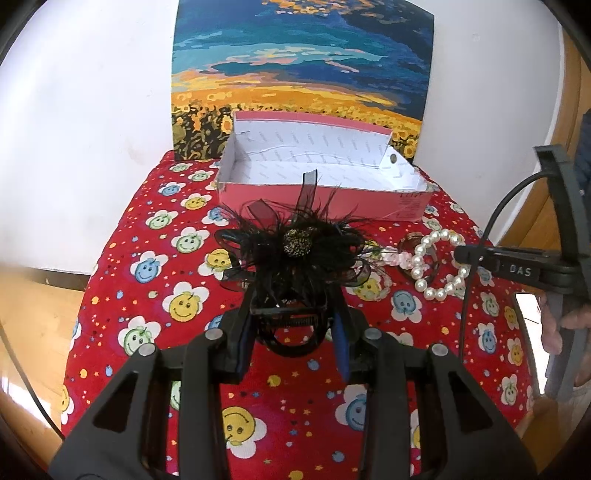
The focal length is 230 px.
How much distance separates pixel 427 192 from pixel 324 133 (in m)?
0.191

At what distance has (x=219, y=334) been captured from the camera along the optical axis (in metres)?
0.074

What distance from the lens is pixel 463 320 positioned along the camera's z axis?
170 millimetres

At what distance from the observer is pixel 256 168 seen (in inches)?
13.68

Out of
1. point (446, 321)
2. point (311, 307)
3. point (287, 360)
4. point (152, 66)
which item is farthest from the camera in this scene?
point (152, 66)

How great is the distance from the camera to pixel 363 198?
248mm

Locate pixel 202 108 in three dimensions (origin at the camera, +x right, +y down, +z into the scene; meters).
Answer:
(-0.152, -0.216, 0.320)

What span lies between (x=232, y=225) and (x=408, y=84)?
42.3cm

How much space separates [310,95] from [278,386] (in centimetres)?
40.3

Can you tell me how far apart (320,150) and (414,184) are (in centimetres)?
16.9

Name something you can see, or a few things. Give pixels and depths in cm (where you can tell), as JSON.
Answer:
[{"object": "feathered hair clip", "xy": [296, 247], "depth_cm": 10.2}, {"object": "whole tabletop", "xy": [155, 259], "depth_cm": 19.6}, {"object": "white wall", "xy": [85, 129]}, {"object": "pink box", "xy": [321, 201], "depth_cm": 24.4}]

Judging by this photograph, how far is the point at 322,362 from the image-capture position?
0.146 metres

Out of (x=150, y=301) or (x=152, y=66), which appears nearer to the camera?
(x=150, y=301)

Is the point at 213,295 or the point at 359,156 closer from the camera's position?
the point at 213,295

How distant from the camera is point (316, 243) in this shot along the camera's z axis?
4.18 inches

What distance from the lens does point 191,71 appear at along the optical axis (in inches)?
10.88

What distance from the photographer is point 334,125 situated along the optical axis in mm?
338

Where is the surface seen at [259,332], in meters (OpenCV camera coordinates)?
(-0.015, 0.044, 0.096)
